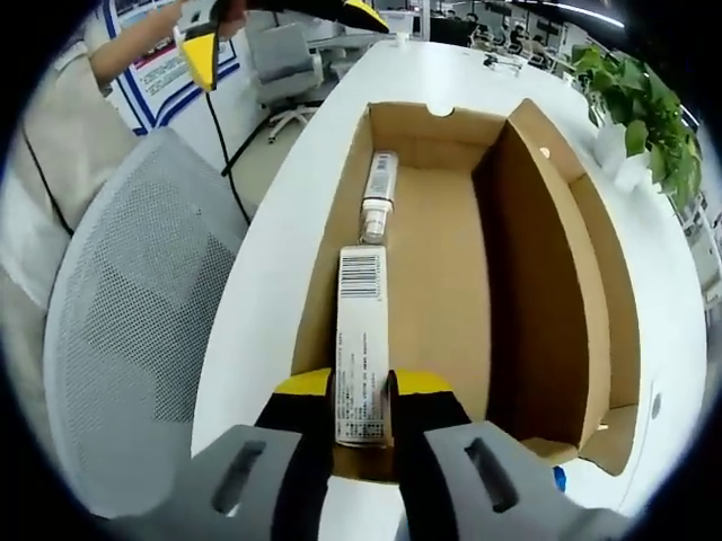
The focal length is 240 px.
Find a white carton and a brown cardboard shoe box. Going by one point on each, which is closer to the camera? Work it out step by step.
White carton: at (362, 329), depth ≈ 12.5 cm
Brown cardboard shoe box: at (512, 298), depth ≈ 16.8 cm
Compare the depths: 12.5 < 16.8
Answer: white carton
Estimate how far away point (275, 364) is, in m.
0.179
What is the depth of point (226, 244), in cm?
24.7
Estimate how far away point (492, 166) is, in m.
0.223
